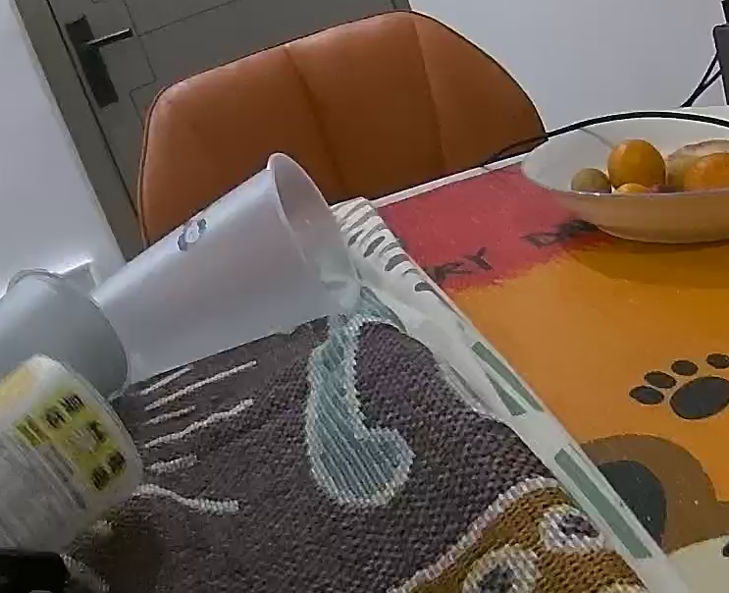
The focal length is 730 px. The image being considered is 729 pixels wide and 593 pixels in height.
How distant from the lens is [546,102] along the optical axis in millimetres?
1272

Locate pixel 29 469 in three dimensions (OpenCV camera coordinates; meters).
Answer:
(-0.103, 0.051, 0.204)

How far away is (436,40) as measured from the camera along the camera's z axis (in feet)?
2.727

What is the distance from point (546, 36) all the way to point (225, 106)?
0.627 metres

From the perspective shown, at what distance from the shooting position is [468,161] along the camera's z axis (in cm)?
83.4

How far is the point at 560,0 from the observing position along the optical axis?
1.076m

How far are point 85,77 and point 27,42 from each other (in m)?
0.168

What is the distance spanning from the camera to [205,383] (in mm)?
346

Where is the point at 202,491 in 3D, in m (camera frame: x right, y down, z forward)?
(-0.061, 0.072, 0.263)

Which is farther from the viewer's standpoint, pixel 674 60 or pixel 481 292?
pixel 674 60

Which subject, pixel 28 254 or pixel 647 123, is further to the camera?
pixel 28 254

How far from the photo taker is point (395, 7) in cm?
172.2

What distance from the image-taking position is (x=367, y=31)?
86.0cm

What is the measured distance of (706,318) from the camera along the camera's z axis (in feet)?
0.963

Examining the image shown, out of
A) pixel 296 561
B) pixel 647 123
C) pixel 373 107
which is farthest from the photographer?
pixel 373 107

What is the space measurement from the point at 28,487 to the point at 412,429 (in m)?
0.123

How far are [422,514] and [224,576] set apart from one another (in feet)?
0.211

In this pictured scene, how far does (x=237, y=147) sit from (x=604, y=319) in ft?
1.897

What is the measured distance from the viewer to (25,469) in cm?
20.3

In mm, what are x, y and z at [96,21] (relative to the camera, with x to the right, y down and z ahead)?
(-600, -667, 1556)

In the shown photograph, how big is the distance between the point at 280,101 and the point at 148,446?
610 millimetres

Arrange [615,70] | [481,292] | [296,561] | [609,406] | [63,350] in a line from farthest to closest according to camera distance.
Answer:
[615,70]
[481,292]
[63,350]
[609,406]
[296,561]

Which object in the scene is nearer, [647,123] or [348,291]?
[348,291]
